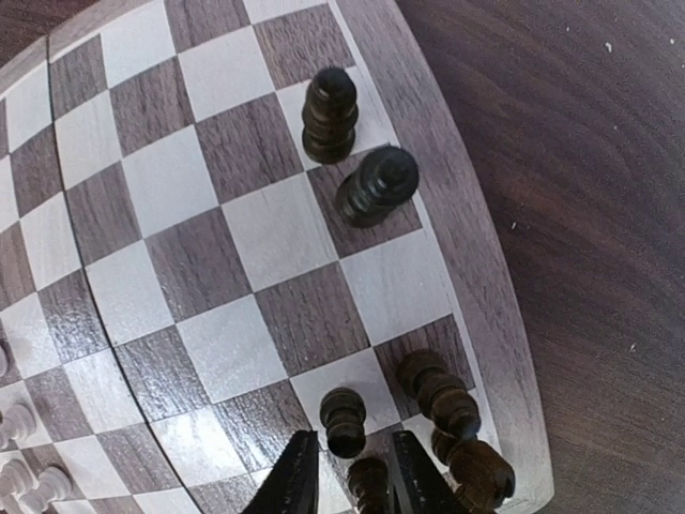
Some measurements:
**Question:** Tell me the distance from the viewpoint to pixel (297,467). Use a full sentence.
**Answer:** From where the picture was taken, pixel (297,467) is about 2.8 in away.

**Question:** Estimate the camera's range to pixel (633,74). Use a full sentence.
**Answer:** The picture puts pixel (633,74) at a depth of 6.0 in.

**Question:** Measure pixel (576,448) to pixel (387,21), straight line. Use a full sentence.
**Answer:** The 3D distance between pixel (576,448) and pixel (387,21) comes to 8.9 in.

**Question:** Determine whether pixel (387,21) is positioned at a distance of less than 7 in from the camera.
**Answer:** Yes.

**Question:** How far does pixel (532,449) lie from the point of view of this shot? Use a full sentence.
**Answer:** From where the picture was taken, pixel (532,449) is about 4.9 in away.

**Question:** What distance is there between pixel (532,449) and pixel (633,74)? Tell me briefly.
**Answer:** Straight-line distance, pixel (532,449) to pixel (633,74): 8.5 in.

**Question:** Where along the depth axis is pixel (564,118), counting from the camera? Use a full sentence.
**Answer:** The distance from the camera to pixel (564,118) comes out to 5.8 in.

